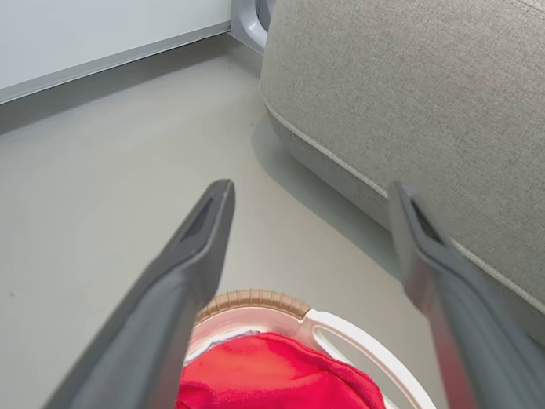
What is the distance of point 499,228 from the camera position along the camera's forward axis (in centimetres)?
33.1

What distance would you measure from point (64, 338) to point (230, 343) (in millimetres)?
196

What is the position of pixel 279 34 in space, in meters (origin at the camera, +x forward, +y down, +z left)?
(0.403, -0.185, -0.009)

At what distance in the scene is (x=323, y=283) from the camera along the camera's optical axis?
1.514 ft

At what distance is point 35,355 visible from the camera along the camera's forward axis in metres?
0.374

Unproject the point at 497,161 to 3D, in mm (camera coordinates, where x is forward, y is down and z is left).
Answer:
(300, -35, -186)

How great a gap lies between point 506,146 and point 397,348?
0.249m

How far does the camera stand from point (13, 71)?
0.466 meters

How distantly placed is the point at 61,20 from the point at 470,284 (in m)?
0.546

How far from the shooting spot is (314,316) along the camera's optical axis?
270 millimetres

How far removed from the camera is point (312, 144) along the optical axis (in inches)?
17.16

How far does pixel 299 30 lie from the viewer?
37.6 centimetres

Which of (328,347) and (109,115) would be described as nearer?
(328,347)

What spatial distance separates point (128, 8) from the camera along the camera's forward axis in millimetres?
514

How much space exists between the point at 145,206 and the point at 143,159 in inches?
3.16

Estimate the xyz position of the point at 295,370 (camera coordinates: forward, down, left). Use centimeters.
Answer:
(27.7, 11.5, -1.7)

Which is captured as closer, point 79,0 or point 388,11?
point 388,11

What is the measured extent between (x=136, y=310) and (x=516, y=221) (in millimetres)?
339

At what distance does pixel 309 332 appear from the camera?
27.8 centimetres

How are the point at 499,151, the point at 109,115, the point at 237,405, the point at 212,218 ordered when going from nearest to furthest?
the point at 212,218 < the point at 237,405 < the point at 499,151 < the point at 109,115

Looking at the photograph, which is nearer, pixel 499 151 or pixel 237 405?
pixel 237 405

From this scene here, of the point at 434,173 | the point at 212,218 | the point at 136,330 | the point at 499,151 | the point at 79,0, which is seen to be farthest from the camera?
the point at 79,0

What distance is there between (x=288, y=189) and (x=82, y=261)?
0.873ft
